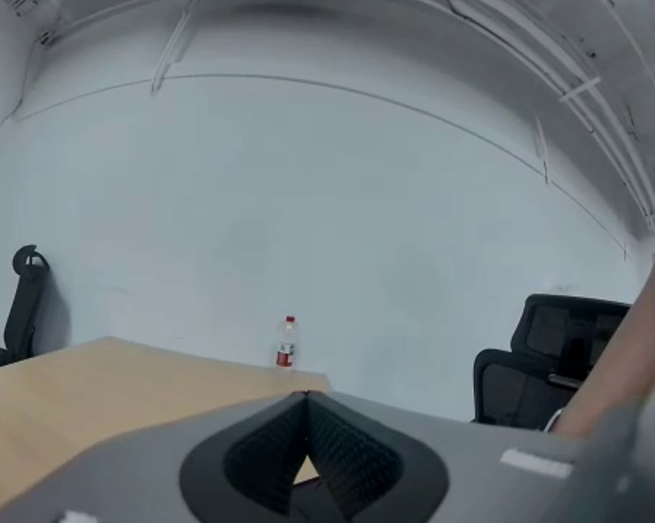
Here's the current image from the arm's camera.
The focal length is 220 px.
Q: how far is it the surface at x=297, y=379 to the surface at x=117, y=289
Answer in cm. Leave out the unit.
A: 92.2
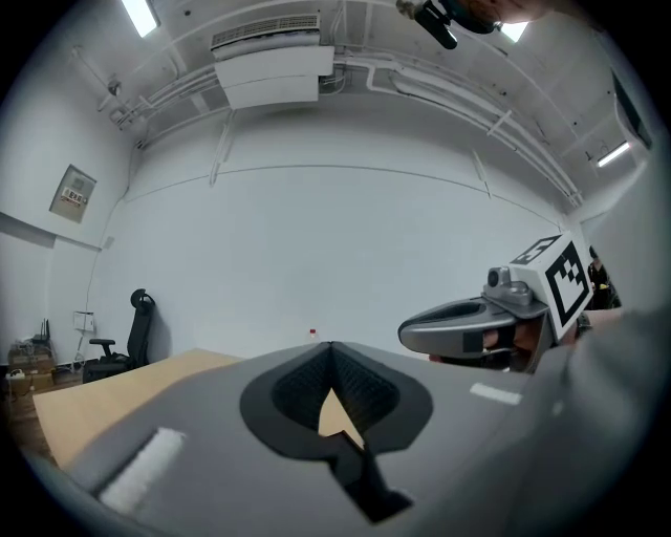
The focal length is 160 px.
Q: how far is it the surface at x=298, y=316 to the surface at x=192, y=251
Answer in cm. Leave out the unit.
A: 97.5
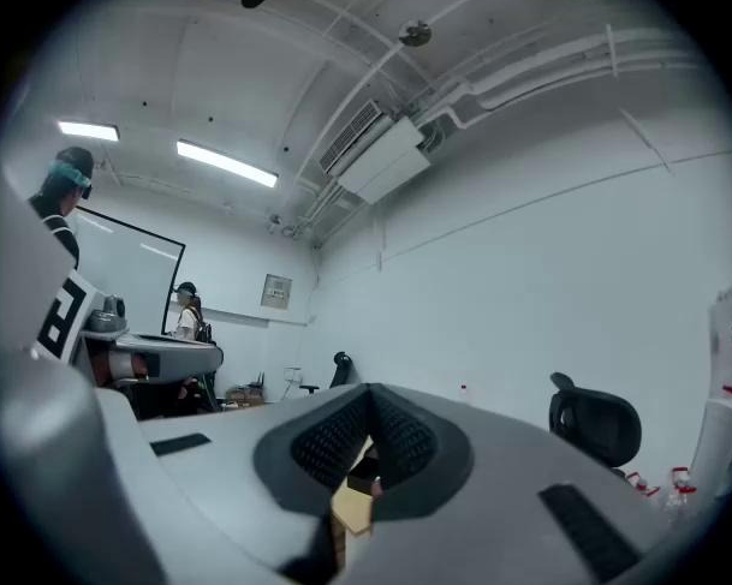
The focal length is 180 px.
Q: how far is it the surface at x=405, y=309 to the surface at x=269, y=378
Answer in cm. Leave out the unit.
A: 267.3
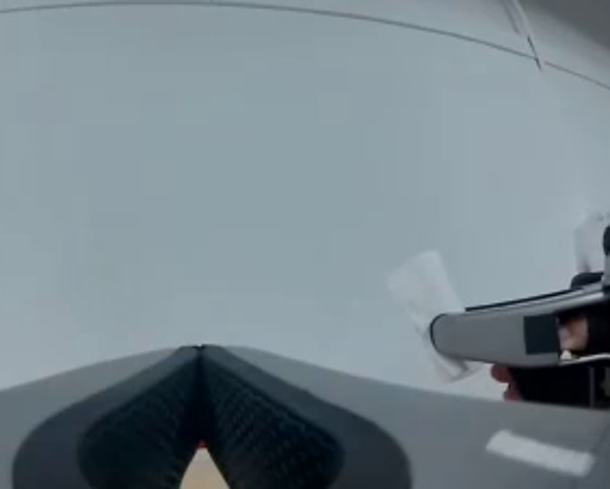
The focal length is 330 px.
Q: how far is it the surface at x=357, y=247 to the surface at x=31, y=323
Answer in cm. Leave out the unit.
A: 95.6
